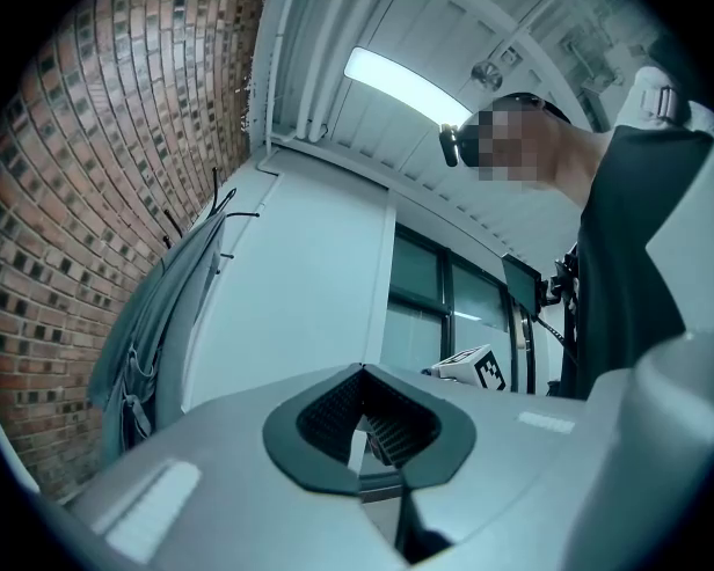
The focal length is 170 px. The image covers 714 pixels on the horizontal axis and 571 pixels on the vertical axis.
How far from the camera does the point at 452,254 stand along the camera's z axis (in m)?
2.118

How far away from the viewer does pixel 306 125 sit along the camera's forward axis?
1.060m

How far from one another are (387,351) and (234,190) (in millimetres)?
1488

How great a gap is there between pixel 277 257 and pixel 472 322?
2232 millimetres

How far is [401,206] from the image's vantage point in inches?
67.01

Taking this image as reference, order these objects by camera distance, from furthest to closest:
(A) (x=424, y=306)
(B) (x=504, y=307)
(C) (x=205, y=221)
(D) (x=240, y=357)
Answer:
(B) (x=504, y=307)
(A) (x=424, y=306)
(D) (x=240, y=357)
(C) (x=205, y=221)

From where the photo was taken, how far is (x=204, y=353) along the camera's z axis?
2.239ft

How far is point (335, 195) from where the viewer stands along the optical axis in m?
1.336

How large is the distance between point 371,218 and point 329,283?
694 mm

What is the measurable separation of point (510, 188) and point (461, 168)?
2.049 feet

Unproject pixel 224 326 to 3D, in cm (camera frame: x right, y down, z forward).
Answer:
(-68.0, 21.1, 77.1)

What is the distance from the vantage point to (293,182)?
4.022 feet

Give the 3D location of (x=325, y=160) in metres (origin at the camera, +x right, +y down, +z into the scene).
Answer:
(-0.308, -1.186, 1.434)

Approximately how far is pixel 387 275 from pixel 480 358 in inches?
42.47

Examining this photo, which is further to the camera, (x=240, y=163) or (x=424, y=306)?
(x=424, y=306)

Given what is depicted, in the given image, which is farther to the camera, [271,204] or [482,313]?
[482,313]

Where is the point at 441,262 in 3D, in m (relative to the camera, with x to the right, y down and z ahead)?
(1.071, -0.294, 2.089)

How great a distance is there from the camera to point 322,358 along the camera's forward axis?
0.916 m

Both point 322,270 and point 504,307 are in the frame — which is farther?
point 504,307

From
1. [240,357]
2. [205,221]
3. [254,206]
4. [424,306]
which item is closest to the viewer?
[205,221]

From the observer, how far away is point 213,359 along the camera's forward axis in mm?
697

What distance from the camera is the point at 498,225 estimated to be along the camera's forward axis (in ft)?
5.992

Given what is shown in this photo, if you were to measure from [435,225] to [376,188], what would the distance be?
2.601 feet
